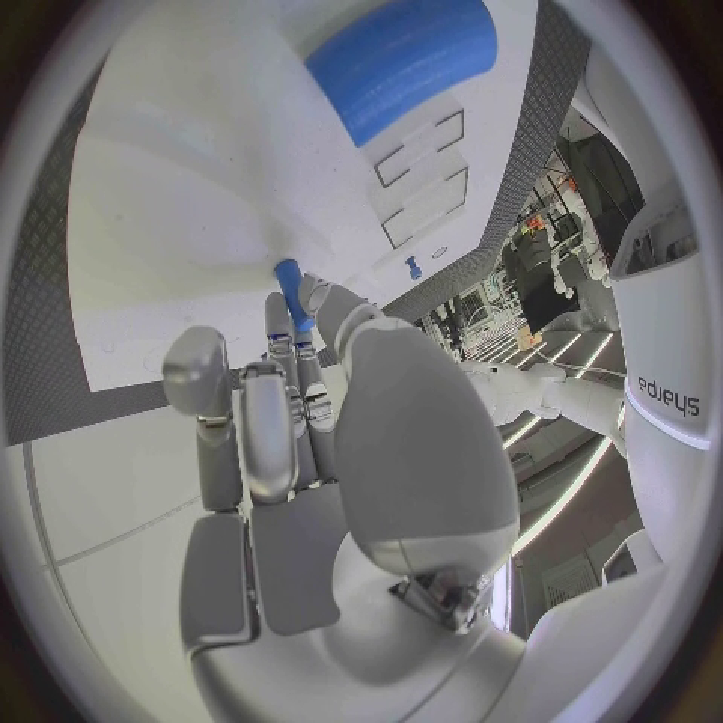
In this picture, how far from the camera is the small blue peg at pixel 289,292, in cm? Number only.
13.0

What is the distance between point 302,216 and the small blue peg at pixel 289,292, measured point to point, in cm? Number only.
4.1

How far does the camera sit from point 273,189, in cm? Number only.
8.7

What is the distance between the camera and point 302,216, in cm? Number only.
11.2

